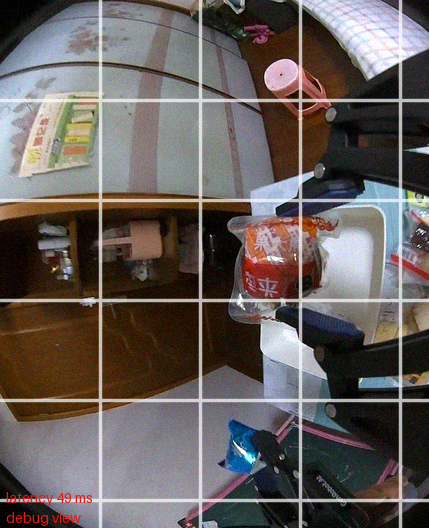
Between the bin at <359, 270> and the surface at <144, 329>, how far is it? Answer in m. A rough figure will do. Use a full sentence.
The Euclidean distance from the surface at <144, 329> to the bin at <359, 270> measures 1.34 metres.
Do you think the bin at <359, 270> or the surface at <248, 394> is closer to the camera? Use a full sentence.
The bin at <359, 270> and the surface at <248, 394> differ in depth, and the closer of them is the bin at <359, 270>.
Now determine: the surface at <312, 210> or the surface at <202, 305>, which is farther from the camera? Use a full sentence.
Looking at the surface at <312, 210> and the surface at <202, 305>, the one further back is the surface at <202, 305>.
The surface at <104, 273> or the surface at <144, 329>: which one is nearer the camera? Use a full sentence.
Comparing the surface at <104, 273> and the surface at <144, 329>, the smaller distance from the camera belongs to the surface at <104, 273>.
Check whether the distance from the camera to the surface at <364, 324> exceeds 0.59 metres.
no
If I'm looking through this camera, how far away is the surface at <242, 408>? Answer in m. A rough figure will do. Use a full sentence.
The surface at <242, 408> appears at a camera distance of 1.11 metres.
